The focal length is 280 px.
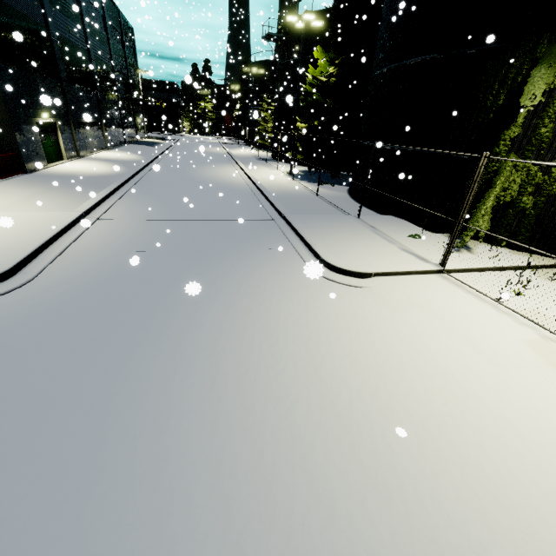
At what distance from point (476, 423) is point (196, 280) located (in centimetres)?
589

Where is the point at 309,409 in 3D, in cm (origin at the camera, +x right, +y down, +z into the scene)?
(44, 182, 384)

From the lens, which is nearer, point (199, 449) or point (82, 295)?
point (199, 449)

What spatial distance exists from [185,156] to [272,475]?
32.1 m

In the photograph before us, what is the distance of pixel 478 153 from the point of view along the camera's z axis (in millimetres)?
9656

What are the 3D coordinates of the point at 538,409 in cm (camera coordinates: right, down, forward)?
(388, 196, 414)

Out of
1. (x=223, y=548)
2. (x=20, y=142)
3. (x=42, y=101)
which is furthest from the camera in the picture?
(x=20, y=142)

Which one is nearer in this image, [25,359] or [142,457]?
[142,457]

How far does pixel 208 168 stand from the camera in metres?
23.2

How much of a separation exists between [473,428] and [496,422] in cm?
42

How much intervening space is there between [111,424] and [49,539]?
1.10 metres

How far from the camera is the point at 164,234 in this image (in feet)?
30.4

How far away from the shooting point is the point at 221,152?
37.2 metres

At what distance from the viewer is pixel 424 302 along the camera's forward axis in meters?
6.48

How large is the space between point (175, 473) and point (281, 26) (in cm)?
3659

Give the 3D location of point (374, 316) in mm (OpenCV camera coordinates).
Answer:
(2073, 827, 5949)

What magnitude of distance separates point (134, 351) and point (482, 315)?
703 cm

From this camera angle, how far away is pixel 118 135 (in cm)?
3338

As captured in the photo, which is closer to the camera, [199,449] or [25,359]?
[199,449]

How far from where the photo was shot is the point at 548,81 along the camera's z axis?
7.36 m

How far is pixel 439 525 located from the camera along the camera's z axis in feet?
9.18

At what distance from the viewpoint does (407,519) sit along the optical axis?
111 inches

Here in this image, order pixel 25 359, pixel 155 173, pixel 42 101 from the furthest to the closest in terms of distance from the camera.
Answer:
pixel 155 173 > pixel 42 101 > pixel 25 359
